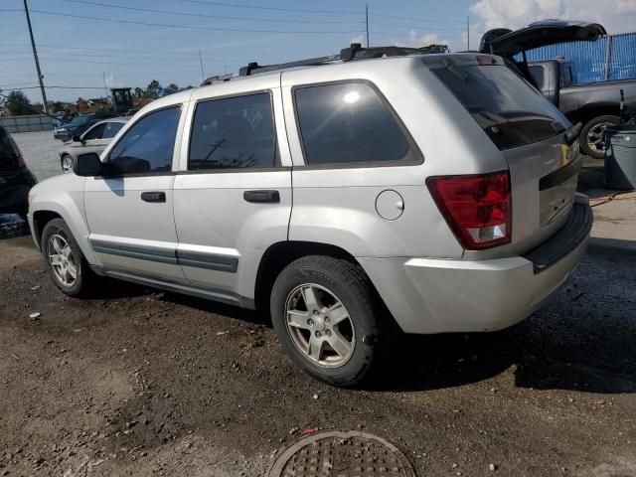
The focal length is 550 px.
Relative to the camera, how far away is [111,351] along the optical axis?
13.4 ft

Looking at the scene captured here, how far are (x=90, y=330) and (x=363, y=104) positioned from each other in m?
2.99

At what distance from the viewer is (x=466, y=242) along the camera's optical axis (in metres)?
2.68

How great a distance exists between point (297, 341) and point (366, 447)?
87 centimetres

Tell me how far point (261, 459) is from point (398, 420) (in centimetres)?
75

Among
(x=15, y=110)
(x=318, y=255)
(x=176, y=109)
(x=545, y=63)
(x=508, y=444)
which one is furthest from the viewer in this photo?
(x=15, y=110)

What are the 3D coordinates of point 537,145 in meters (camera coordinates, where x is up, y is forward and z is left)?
(0.50, 2.98, -1.18)

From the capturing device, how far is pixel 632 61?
71.0ft

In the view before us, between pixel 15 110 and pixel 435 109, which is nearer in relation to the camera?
pixel 435 109

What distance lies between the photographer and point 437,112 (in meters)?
2.75

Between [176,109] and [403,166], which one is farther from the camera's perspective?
[176,109]

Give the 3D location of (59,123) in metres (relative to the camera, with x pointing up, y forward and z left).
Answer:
(7.09, 34.22, 15.99)

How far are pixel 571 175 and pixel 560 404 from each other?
4.47 feet

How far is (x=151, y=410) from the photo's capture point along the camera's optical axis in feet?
10.6

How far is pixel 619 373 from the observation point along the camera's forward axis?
3244 millimetres

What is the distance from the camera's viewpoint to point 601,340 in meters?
3.65

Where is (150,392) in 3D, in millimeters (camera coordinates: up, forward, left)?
(-956, 3447, 1042)

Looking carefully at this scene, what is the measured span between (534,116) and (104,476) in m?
3.03

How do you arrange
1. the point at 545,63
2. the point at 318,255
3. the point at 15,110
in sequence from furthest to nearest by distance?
the point at 15,110, the point at 545,63, the point at 318,255

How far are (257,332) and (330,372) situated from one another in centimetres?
107

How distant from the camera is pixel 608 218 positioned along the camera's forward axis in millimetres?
6574

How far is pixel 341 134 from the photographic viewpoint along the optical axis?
3.06m

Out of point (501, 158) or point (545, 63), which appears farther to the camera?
point (545, 63)
